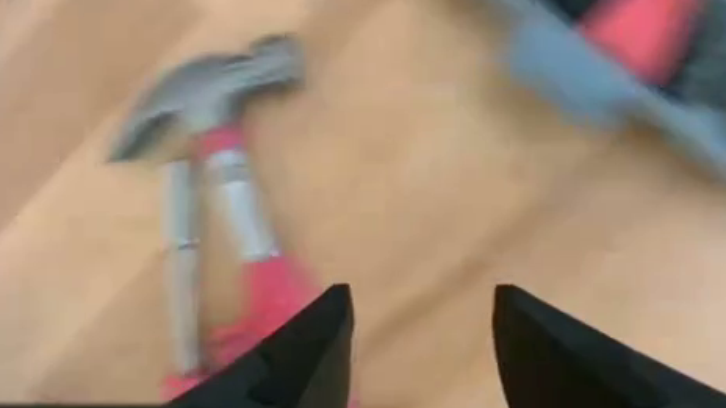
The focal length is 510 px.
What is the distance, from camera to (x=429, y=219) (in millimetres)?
198

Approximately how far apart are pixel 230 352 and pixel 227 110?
0.092 metres

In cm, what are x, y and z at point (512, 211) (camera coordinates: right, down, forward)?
(5.8, 0.3, 19.8)

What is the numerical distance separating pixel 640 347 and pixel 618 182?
6.8 centimetres

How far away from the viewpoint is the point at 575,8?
0.180m

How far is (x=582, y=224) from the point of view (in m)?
0.198

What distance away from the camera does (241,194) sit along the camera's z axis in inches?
7.51

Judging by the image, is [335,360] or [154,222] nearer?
[335,360]

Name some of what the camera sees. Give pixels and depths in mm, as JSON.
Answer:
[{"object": "red-handled hammer", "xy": [212, 94], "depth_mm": 181}]

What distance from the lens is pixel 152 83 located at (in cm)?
19.5

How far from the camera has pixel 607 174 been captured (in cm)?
19.7

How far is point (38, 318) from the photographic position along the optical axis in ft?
0.653

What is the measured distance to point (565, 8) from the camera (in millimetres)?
180

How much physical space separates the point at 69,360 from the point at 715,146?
256mm

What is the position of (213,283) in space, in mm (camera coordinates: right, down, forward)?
(-59, 32, 199)

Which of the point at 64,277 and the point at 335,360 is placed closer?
the point at 335,360

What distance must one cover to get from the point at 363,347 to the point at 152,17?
0.151 metres
